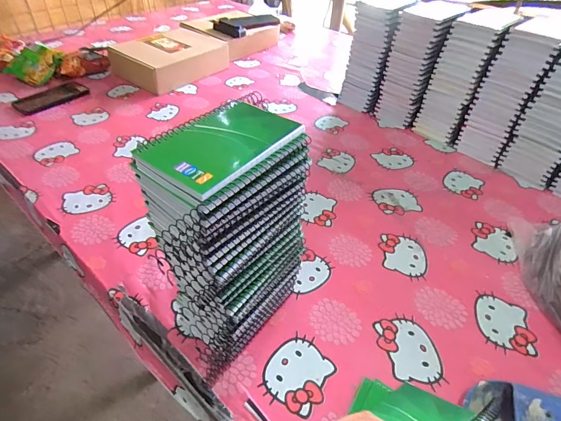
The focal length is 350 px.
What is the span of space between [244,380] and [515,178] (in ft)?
2.20

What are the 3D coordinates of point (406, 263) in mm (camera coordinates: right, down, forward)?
(194, 82, 547)

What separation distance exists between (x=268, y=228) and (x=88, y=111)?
2.288 ft

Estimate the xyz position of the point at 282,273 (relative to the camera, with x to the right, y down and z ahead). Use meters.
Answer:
(0.002, 0.074, 0.411)

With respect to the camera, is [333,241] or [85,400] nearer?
[333,241]

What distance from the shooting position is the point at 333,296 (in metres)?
0.50

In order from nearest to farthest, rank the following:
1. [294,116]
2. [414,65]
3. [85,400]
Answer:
[414,65]
[294,116]
[85,400]

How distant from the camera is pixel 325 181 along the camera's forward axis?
68.5cm

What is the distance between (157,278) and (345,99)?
0.67 m

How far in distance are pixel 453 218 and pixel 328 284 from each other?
0.919ft

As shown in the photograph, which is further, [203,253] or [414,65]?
[414,65]

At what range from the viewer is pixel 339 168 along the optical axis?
2.372 ft

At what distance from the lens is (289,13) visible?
2.04m

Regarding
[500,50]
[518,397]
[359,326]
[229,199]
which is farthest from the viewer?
[500,50]

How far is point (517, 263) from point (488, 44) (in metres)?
0.41

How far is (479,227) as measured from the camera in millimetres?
620

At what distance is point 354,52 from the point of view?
84.4cm

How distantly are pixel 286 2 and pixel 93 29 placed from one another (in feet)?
3.88

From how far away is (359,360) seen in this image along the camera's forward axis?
431 millimetres

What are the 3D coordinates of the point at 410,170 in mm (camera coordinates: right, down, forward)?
(266, -82, 730)

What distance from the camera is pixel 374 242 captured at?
1.889ft

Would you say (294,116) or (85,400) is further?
(85,400)

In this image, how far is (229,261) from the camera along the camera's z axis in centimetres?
30.9
